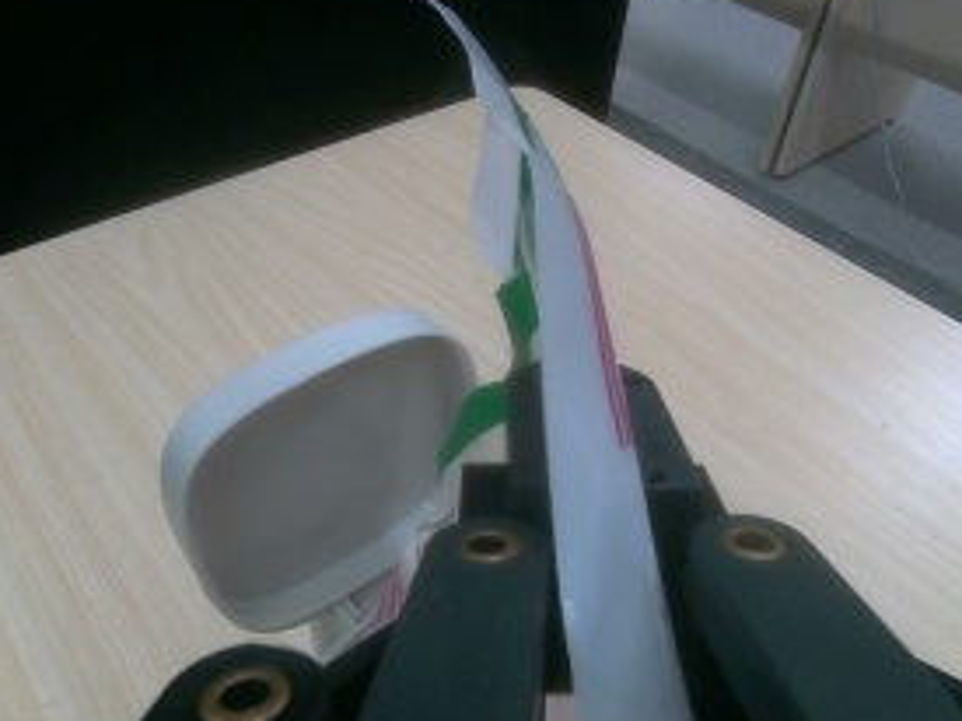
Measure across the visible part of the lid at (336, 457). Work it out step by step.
True span ≈ 7.2 cm
Edges: (185, 548), (473, 375)
Span in pixels = √((473 - 185)² + (548 - 375)²) = 336 px
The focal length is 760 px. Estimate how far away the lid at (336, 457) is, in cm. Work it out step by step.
Depth = focal length × true span / span in pixels = 760 × 7.2 / 336 = 16.3 cm
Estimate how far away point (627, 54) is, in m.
2.251
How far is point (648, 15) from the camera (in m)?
2.472
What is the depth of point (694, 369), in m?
0.416
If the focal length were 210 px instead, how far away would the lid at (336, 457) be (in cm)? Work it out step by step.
Depth = focal length × true span / span in pixels = 210 × 7.2 / 336 = 4.5 cm
